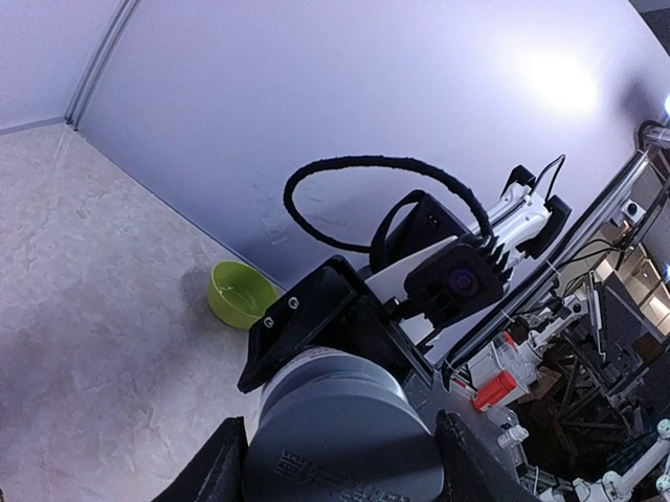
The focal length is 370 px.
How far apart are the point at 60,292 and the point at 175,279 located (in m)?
0.181

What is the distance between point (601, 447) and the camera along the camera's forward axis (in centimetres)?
225.5

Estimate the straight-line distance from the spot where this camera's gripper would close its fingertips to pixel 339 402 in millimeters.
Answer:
20

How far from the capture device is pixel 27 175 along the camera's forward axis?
1.371 ft

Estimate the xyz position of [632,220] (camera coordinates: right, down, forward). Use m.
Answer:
(0.624, -0.066, 0.603)

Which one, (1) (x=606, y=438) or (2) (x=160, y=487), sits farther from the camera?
(1) (x=606, y=438)

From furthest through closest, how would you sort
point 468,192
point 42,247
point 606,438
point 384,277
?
point 606,438 > point 42,247 > point 384,277 > point 468,192

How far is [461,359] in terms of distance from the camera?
80.1 centimetres

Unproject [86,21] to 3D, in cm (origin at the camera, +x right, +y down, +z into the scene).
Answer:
(-46.0, -42.4, 47.8)

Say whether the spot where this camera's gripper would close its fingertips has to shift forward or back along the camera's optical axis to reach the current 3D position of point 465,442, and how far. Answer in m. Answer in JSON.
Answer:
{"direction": "back", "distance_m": 0.020}

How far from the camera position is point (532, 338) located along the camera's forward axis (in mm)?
1259

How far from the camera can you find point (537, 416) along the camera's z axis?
8.678ft

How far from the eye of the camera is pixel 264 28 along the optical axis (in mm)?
576

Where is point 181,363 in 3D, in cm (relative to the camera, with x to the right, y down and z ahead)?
(-18.4, 13.3, 40.0)

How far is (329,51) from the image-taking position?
58.8 centimetres

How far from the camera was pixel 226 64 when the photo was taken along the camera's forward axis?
0.605m

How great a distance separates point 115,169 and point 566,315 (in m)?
1.064

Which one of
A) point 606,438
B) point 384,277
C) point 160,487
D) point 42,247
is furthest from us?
point 606,438

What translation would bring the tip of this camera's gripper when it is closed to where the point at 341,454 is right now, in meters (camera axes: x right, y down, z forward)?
(0.000, -0.002, -0.014)

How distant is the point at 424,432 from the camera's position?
0.081 m

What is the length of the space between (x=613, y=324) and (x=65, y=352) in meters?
4.373

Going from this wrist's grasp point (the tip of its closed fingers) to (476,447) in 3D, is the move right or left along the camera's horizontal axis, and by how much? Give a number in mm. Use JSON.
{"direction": "right", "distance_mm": 31}

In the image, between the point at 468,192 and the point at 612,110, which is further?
the point at 612,110

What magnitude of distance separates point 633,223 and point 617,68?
326mm

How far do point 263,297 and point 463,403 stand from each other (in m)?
0.533

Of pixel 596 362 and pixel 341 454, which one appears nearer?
pixel 341 454

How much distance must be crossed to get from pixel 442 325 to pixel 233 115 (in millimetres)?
597
